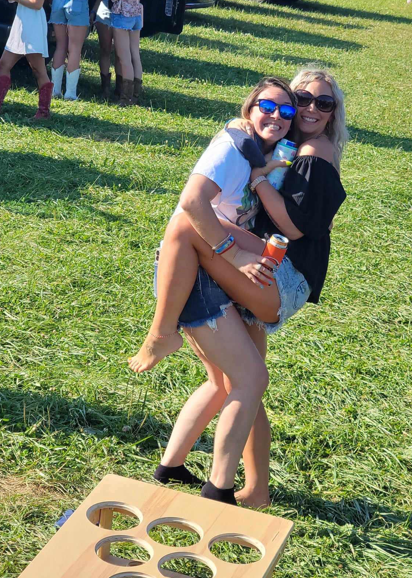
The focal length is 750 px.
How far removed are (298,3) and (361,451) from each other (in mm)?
17441

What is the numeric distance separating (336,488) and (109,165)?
4.16 meters

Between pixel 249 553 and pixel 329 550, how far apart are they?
32 centimetres

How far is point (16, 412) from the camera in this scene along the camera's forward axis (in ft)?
11.3

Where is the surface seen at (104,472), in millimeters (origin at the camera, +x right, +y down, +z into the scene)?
(-434, 784, 3204)

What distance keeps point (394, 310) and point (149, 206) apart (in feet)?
6.99

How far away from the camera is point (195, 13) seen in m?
15.3

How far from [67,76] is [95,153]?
2045 mm

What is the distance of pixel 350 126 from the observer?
941cm

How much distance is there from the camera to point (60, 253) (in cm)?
502

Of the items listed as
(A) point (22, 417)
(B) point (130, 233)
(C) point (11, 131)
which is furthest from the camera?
(C) point (11, 131)

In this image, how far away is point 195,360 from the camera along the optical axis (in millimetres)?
4129

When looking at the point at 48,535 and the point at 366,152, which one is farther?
the point at 366,152

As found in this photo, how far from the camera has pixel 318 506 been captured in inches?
127

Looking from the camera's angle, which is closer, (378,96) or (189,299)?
(189,299)

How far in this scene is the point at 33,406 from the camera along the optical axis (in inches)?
137

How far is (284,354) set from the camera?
434 cm

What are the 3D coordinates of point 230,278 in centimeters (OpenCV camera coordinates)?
(9, -4, 264)

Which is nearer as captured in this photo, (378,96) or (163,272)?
(163,272)

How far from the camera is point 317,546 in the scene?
2.96 metres

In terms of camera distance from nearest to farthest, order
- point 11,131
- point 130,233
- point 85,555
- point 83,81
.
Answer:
1. point 85,555
2. point 130,233
3. point 11,131
4. point 83,81

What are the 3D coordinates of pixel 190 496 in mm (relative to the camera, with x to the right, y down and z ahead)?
(-51, 683, 2463)

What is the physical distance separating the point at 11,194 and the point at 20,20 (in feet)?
7.90
